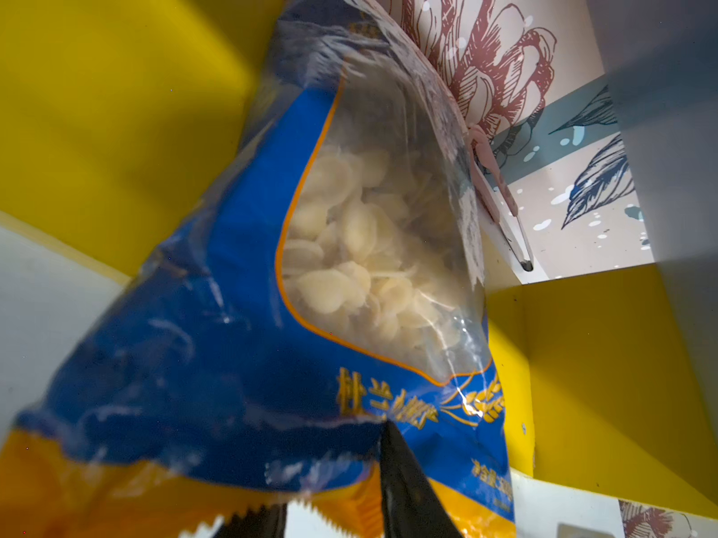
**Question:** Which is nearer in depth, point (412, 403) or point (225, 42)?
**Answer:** point (412, 403)

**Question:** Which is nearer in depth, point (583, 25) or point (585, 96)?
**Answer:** point (583, 25)

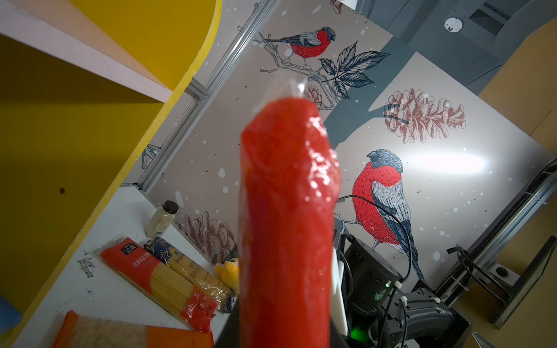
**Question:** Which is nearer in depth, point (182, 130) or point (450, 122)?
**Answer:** point (450, 122)

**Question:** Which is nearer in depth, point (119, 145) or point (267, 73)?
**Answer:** point (119, 145)

